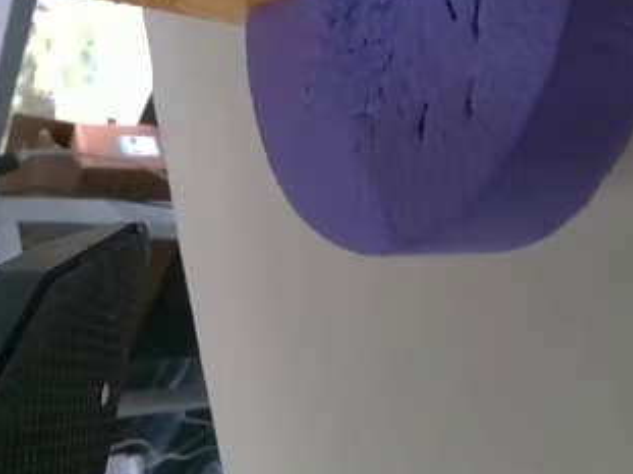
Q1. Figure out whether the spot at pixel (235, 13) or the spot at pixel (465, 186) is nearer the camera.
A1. the spot at pixel (465, 186)

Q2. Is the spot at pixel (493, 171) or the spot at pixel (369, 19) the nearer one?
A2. the spot at pixel (493, 171)

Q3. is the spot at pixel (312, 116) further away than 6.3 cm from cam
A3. yes

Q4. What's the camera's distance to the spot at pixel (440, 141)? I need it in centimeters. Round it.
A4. 11 cm

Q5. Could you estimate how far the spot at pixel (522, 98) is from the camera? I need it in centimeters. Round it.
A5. 10 cm

